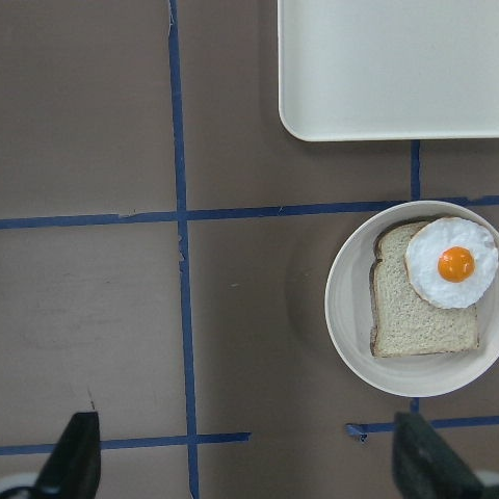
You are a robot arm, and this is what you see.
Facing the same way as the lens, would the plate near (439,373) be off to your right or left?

right

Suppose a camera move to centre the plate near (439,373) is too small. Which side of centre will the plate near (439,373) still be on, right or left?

right

